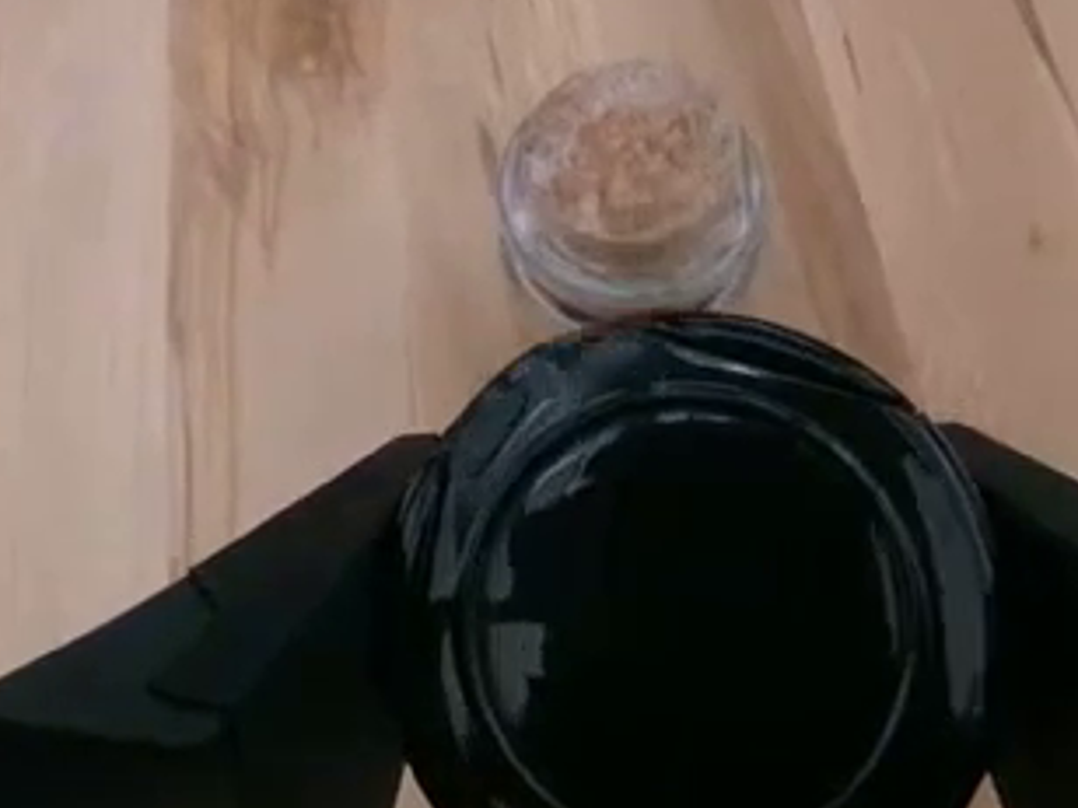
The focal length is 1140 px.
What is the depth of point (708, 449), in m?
0.078
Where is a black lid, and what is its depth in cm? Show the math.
Location: (694, 638)
Opposite edges: (404, 606), (988, 606)
Span in pixels = 988 - 404 = 584 px
True span ≈ 4.1 cm
Depth = focal length · true span / span in pixels = 1140 · 4.1 / 584 = 8.0 cm
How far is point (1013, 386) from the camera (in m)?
0.205
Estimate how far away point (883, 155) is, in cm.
22.6
